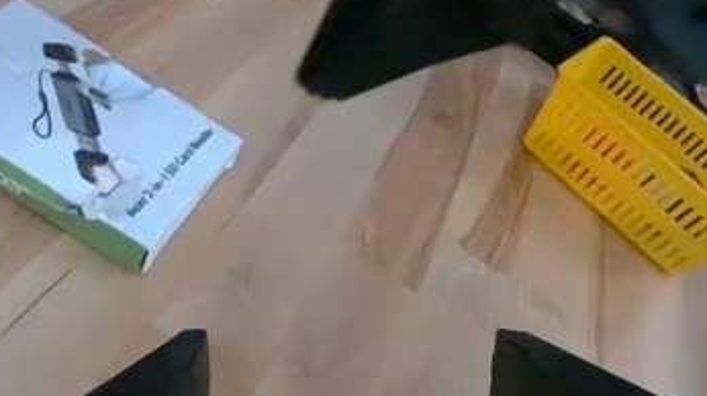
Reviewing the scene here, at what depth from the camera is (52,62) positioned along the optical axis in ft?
0.859

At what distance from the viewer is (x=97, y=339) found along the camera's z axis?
0.687 ft

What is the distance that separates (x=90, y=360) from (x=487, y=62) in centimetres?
38.0

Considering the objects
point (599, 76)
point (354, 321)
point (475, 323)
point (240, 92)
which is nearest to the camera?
point (354, 321)

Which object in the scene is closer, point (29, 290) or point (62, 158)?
point (29, 290)

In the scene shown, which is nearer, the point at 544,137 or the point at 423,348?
the point at 423,348

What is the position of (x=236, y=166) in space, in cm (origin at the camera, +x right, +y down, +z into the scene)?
(-5.3, -1.4, 29.8)

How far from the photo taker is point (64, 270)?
8.67 inches

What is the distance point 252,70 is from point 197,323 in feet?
0.544

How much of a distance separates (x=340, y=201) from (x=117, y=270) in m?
0.118

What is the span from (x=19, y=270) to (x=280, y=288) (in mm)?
97

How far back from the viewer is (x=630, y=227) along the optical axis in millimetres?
421

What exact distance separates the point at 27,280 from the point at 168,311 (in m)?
0.048

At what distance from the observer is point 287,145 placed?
32.6cm

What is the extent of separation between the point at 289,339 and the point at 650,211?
0.261 metres

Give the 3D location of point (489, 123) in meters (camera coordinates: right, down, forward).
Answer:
(0.086, -0.047, 0.442)

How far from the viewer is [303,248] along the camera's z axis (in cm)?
28.4

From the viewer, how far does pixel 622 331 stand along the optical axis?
35.8 centimetres

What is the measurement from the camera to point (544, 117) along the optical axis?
0.424m

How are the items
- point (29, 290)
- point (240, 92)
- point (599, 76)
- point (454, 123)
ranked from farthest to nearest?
point (599, 76) → point (454, 123) → point (240, 92) → point (29, 290)

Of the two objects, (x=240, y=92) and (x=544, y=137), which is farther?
(x=544, y=137)

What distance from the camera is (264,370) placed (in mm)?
233

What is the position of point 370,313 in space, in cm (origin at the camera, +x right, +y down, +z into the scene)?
(0.7, 4.9, 27.8)
